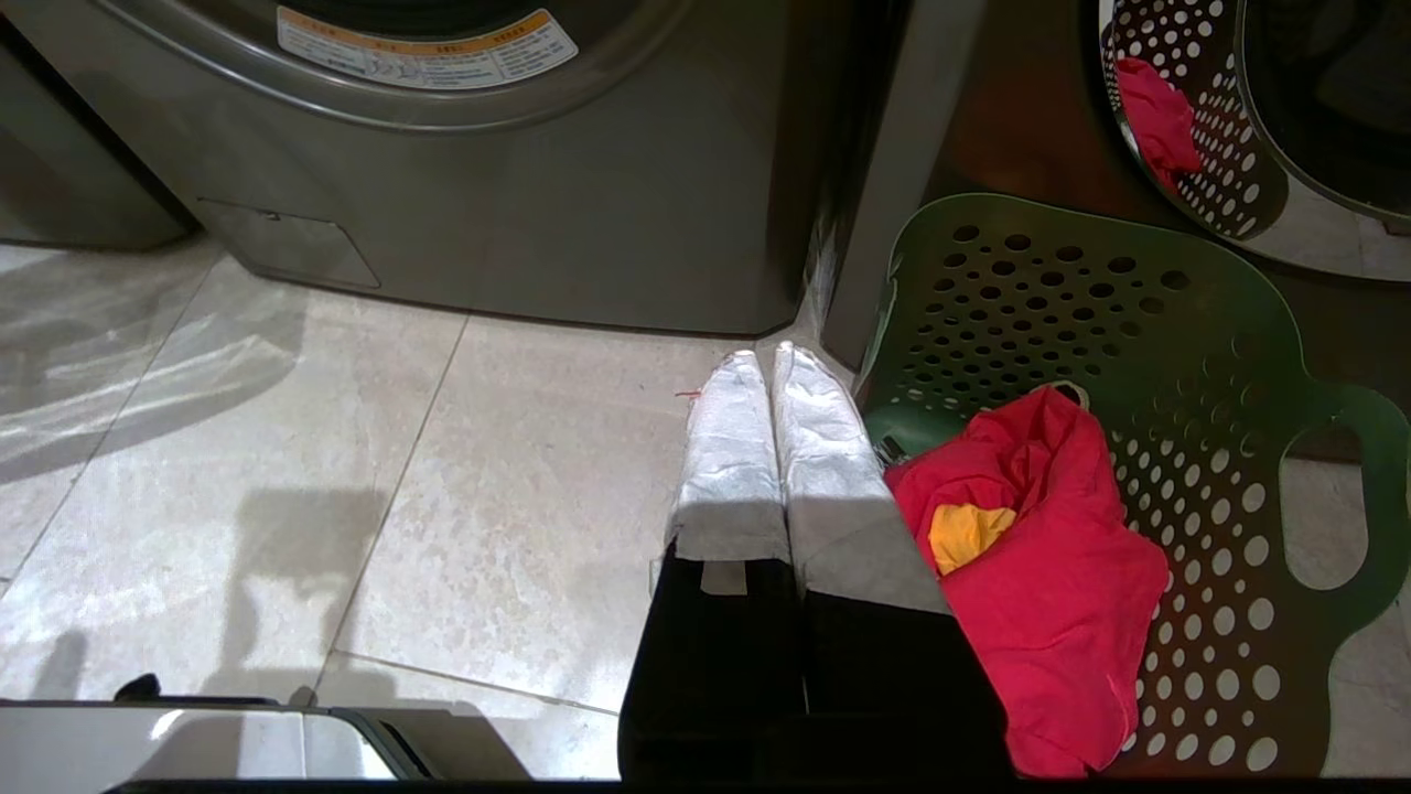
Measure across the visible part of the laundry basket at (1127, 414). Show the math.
Real size: about 38.1 cm
Edge pixels: (969, 194), (1327, 693)
Apparent size = sqrt((1327 - 969)^2 + (693 - 194)^2) = 614 px
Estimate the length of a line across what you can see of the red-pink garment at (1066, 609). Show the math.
Real size: about 30.2 cm
Edge pixels: (978, 413), (1125, 739)
Apparent size = sqrt((1125 - 978)^2 + (739 - 413)^2) = 358 px
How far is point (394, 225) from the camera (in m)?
0.731
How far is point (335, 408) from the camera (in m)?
0.818
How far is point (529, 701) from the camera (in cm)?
67.6
